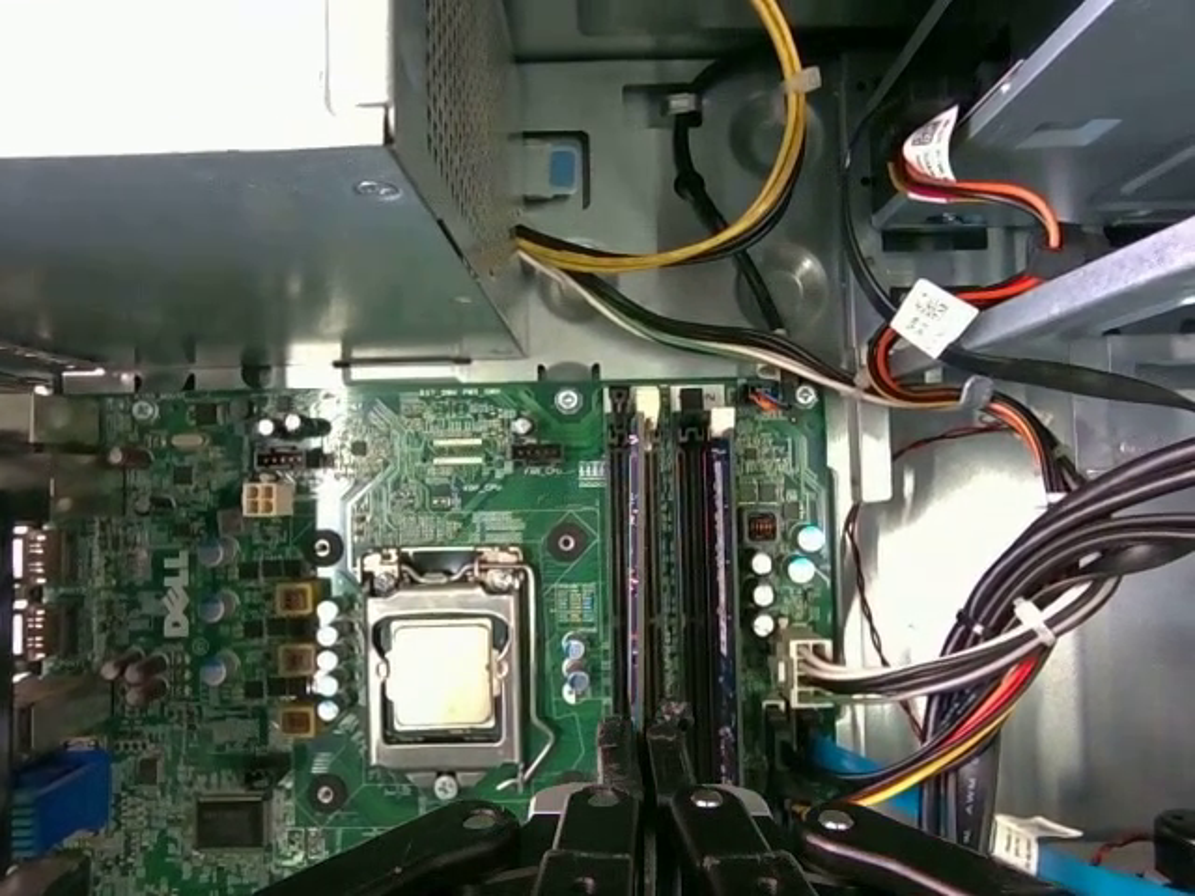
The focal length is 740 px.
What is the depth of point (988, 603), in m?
0.179
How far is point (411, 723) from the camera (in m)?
0.219
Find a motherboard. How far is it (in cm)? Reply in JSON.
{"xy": [342, 611], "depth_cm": 22.3}
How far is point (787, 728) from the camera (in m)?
0.205
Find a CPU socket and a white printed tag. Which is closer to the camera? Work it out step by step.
CPU socket: pixel (445, 607), depth ≈ 22.1 cm
White printed tag: pixel (930, 318), depth ≈ 15.5 cm
Comparison: 15.5 < 22.1
Closer: white printed tag
